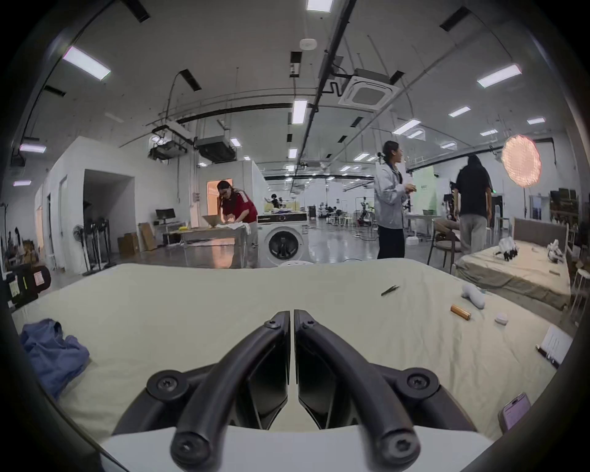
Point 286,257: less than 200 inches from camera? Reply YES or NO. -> YES
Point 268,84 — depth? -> ~435.1 centimeters
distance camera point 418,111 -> ~495.0 centimeters
